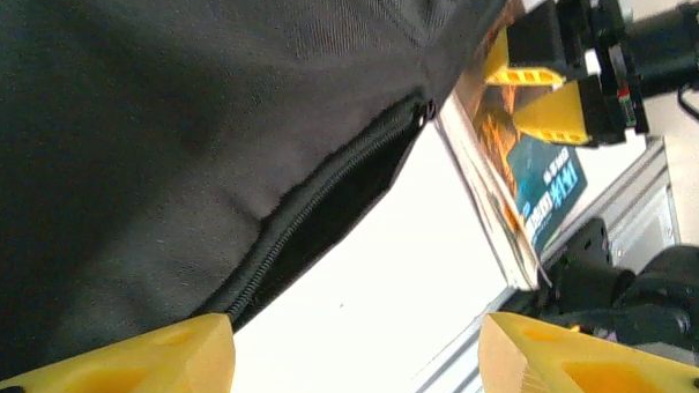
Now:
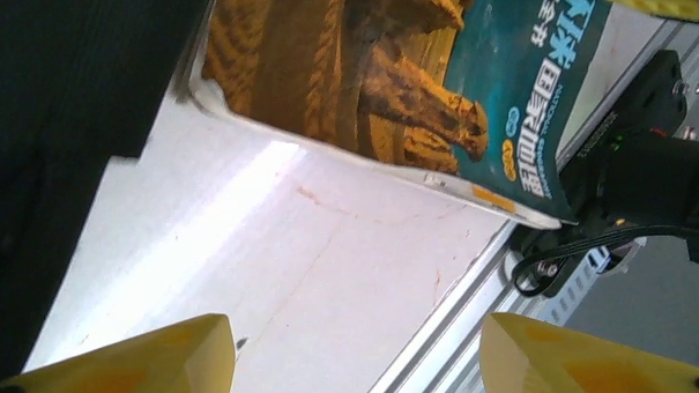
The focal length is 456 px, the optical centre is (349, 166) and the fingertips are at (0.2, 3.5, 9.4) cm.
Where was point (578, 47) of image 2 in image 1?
[563, 201]
